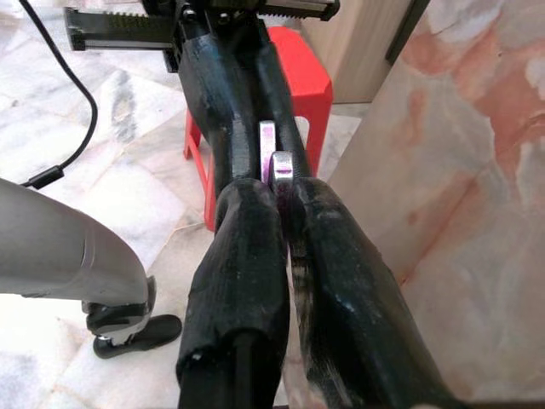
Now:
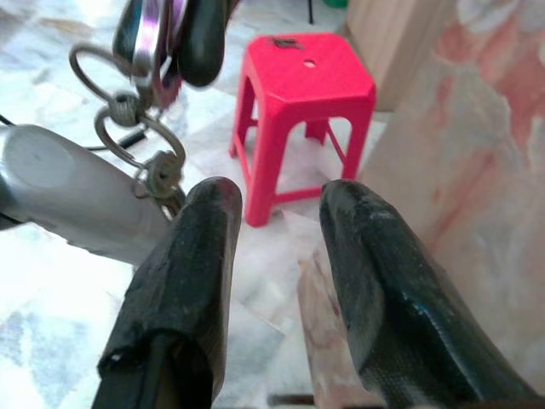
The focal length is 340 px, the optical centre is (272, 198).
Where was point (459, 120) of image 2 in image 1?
[435, 139]
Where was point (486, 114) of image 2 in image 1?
[466, 135]
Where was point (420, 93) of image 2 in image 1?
[389, 105]
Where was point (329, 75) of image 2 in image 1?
[285, 72]
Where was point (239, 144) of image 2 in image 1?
[194, 145]
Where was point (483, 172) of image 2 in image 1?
[465, 199]
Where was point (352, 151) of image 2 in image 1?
[312, 151]
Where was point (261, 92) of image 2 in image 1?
hidden
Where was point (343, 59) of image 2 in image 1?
[298, 54]
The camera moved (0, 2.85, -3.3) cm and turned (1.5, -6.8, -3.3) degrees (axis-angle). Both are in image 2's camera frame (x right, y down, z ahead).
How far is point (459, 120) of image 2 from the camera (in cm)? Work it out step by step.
In image 1: (435, 139)
Lens distortion: small
Corrected for the turn = (435, 139) rotated by (-1.5, 6.8, 3.3) degrees = (490, 156)
Parallax in y = 156 - 120 = 36 px
Pixels from centre = 156 - 198 = -42 px
Depth = (focal length · move down - pixels from centre · move ahead) / parallax = (340 · 2.85 - (-42) · (-3.3)) / 36 = (969 - 138.6) / 36 = 830.4 / 36 = 23.1 cm
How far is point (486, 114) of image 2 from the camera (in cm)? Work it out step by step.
In image 1: (466, 135)
Lens distortion: small
Corrected for the turn = (466, 135) rotated by (-1.5, 6.8, 3.3) degrees = (526, 153)
Parallax in x = 526 - 486 = 40 px
Pixels from centre = 526 - 272 = 254 px
Depth = (focal length · move right - pixels from centre · move ahead) / parallax = (340 · 0 - 254 · (-3.3)) / 40 = (0 - (-838.2)) / 40 = 838.2 / 40 = 21.0 cm
